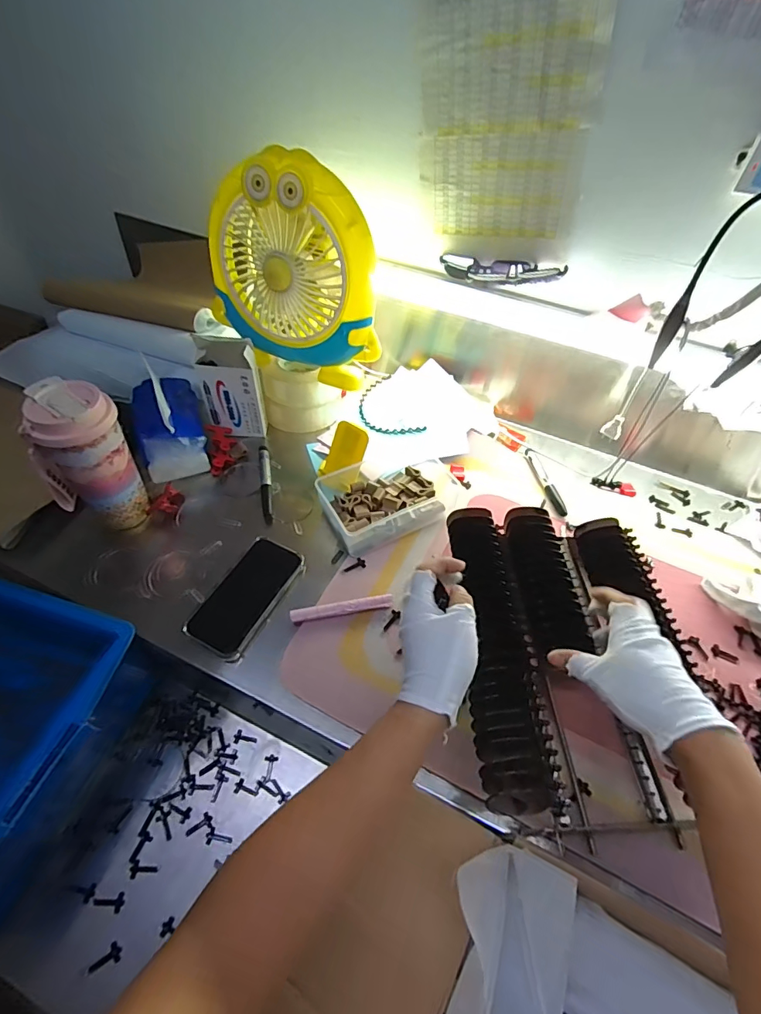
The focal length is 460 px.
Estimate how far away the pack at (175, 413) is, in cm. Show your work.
Edges: (144, 357), (174, 480)
True size across the view ≈ 18.6 cm
Size in the image = √((174 - 144)² + (480 - 357)²) = 127 px
Distance = focal length · true size / size in the image = 460 · 18.6 / 127 = 67.4 cm
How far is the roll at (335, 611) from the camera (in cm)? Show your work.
Edges: (289, 618), (393, 600)
True size across the view ≈ 12.7 cm
Size in the image = √((393 - 289)² + (618 - 600)²) = 106 px
Distance = focal length · true size / size in the image = 460 · 12.7 / 106 = 55.1 cm
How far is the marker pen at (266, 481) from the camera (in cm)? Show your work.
Edges: (263, 446), (268, 526)
True size across the view ≈ 11.9 cm
Size in the image = √((268 - 263)² + (526 - 446)²) = 80 px
Distance = focal length · true size / size in the image = 460 · 11.9 / 80 = 68.4 cm
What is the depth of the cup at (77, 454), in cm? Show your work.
Edges: (59, 377), (113, 527)
True size across the view ≈ 19.3 cm
Size in the image = √((113 - 59)² + (527 - 377)²) = 159 px
Distance = focal length · true size / size in the image = 460 · 19.3 / 159 = 55.8 cm
